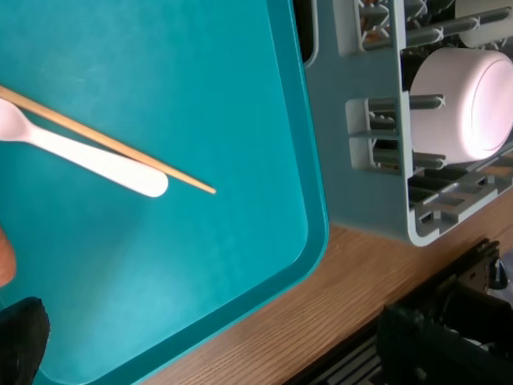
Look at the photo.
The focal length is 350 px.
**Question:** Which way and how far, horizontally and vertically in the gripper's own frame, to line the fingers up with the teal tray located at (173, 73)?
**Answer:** Left: 3.1 centimeters, then up: 3.8 centimeters.

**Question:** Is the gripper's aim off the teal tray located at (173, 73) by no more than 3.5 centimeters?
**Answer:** No.

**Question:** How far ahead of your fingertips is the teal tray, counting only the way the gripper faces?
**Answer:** 20.9 centimeters.

